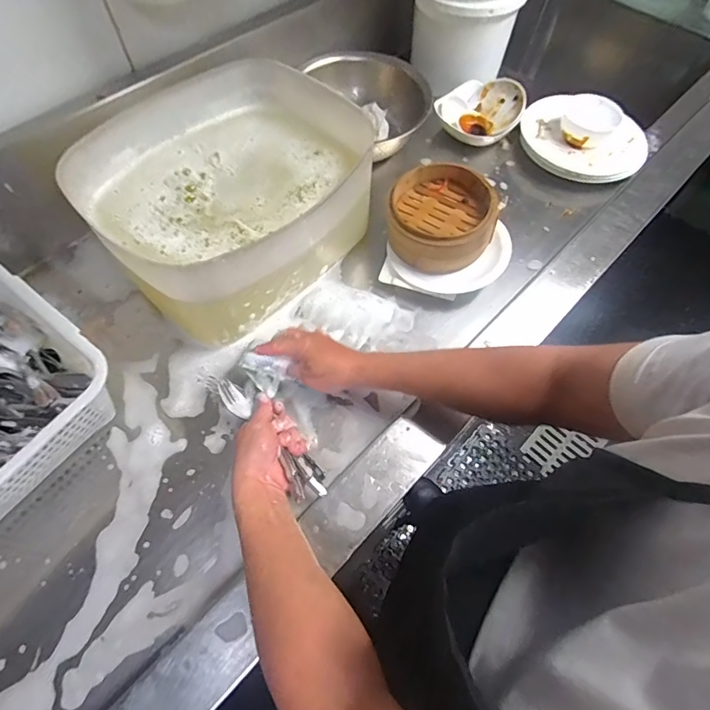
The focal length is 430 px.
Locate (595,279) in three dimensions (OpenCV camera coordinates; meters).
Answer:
(0.376, -0.118, 0.675)

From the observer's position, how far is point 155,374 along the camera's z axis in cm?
61.7

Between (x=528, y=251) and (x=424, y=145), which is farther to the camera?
(x=424, y=145)

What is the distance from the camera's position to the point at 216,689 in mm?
439

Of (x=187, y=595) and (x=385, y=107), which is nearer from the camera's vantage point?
(x=187, y=595)

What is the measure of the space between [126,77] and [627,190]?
863 millimetres

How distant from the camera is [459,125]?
827 millimetres

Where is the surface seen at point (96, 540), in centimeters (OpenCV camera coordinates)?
(-31.3, 22.4, 52.1)

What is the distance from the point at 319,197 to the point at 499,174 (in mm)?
409

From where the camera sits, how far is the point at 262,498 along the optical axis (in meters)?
0.46

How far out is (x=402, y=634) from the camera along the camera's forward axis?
19.37 inches

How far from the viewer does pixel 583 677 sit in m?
0.22

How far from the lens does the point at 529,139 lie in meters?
0.83

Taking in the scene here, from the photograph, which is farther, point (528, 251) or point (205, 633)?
point (528, 251)

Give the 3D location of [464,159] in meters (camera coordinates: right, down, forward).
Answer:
(0.212, -0.379, 0.836)

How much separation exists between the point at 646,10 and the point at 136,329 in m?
1.59

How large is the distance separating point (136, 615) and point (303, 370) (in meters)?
0.33

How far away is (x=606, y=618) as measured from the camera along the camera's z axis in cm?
23.4

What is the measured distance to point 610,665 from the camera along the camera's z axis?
0.21m

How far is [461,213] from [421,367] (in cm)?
29.7

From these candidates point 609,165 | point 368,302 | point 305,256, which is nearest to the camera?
point 305,256

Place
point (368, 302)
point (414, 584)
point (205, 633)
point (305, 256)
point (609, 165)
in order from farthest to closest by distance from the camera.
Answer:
point (609, 165)
point (368, 302)
point (305, 256)
point (414, 584)
point (205, 633)

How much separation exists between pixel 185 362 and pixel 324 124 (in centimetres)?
42.1
